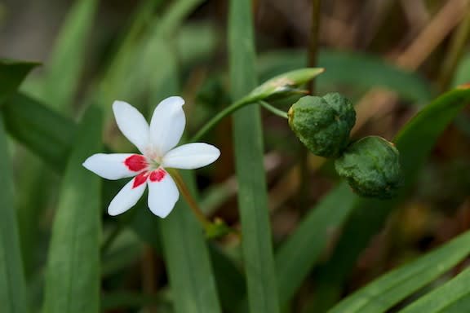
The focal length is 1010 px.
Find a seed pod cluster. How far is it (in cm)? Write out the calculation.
Pixel: (336, 145)
Edges: (297, 101), (396, 191)
Size in the image = sqrt((396 - 297)^2 + (191 - 101)^2) = 134 px
Real size ≈ 2.4 cm
Depth = focal length * real size / size in the image = 1010 * 2.4 / 134 = 18.1 cm
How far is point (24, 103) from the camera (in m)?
0.22
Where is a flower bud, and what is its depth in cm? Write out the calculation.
Pixel: (284, 85)
Edges: (244, 100), (324, 68)
Size in the image = sqrt((324 - 244)^2 + (100 - 68)^2) = 86 px
Real size ≈ 1.6 cm
Depth = focal length * real size / size in the image = 1010 * 1.6 / 86 = 18.8 cm
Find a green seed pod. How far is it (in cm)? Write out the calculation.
Pixel: (323, 123)
Edges: (290, 107), (348, 136)
Size in the image = sqrt((348 - 290)^2 + (136 - 107)^2) = 65 px
Real size ≈ 1.1 cm
Depth = focal length * real size / size in the image = 1010 * 1.1 / 65 = 17.1 cm
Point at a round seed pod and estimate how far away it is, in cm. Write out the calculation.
Pixel: (371, 167)
Edges: (345, 150), (399, 186)
Size in the image = sqrt((399 - 345)^2 + (186 - 150)^2) = 65 px
Real size ≈ 1.1 cm
Depth = focal length * real size / size in the image = 1010 * 1.1 / 65 = 17.1 cm
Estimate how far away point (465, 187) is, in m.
0.27
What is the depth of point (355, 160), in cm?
17.9
